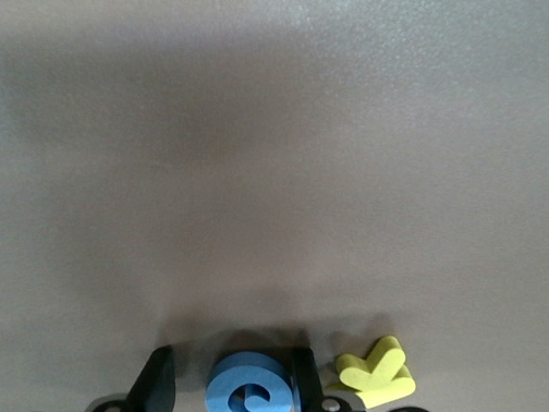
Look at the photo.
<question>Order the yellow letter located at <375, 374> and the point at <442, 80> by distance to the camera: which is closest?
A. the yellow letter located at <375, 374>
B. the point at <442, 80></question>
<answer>B. the point at <442, 80></answer>
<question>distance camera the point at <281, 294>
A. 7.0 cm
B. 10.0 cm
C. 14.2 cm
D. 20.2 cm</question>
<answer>C. 14.2 cm</answer>
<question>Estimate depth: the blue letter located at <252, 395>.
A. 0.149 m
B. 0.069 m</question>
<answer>A. 0.149 m</answer>
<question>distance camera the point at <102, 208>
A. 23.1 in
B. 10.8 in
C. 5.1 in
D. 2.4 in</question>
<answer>C. 5.1 in</answer>
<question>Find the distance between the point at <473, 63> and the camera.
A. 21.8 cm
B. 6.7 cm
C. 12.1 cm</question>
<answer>C. 12.1 cm</answer>
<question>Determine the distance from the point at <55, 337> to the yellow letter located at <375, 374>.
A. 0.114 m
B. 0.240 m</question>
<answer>A. 0.114 m</answer>
